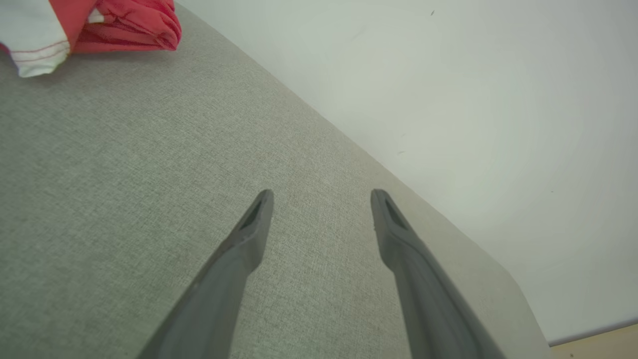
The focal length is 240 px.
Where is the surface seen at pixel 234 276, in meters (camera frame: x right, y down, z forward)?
(-0.025, 0.026, 0.072)

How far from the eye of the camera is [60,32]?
0.147m

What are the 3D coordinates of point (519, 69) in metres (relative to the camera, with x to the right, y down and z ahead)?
(0.428, -0.262, 0.494)

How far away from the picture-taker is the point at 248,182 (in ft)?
0.719

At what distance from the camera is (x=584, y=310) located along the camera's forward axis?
89.9 cm

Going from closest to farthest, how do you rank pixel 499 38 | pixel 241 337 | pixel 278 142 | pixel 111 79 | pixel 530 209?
pixel 241 337
pixel 111 79
pixel 278 142
pixel 499 38
pixel 530 209

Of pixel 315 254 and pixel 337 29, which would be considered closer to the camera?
pixel 315 254

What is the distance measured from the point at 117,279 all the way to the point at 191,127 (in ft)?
0.448

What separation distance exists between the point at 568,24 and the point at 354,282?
25.63 inches

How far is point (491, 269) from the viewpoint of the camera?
52.1 centimetres

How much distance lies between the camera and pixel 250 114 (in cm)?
28.3

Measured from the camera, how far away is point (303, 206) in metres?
0.244

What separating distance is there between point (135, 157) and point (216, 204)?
66 millimetres

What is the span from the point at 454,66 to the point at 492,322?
0.494m

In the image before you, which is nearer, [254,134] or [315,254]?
[315,254]

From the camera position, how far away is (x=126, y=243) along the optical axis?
0.469 ft

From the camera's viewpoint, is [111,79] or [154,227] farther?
[111,79]

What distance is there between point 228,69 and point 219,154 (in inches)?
6.49

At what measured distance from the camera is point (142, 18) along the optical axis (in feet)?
0.628

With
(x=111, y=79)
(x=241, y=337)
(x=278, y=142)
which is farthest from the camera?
(x=278, y=142)

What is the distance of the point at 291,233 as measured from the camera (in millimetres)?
217

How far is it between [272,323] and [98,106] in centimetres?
20.7

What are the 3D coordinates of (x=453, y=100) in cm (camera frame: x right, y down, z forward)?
(31.0, -20.9, 54.8)
